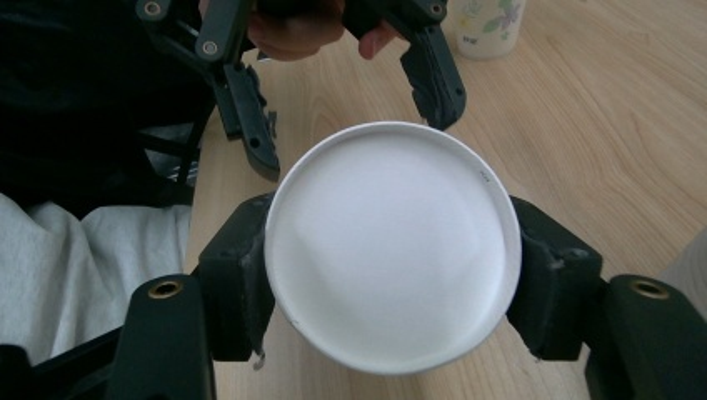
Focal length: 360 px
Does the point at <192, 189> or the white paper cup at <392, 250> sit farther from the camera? the point at <192, 189>
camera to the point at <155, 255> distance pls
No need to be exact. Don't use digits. thirty-one centimetres
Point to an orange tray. no orange tray in view
